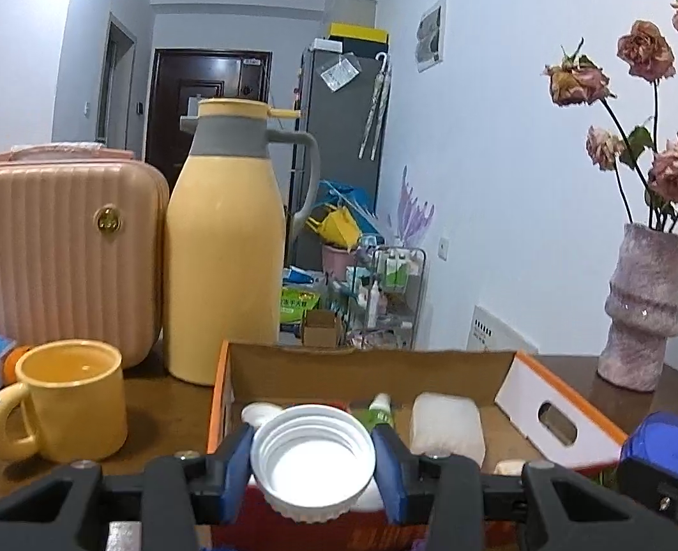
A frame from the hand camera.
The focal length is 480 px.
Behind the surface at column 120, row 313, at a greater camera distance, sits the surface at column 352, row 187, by 2.3 metres.
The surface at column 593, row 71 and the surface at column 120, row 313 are 0.6 metres apart.
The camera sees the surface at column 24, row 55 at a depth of 2.1 metres.
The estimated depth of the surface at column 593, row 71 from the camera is 0.4 metres.
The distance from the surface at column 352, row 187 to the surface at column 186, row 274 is 2.4 metres.
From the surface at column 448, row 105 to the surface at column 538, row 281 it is 1.1 metres.
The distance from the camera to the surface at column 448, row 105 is 2.0 metres.
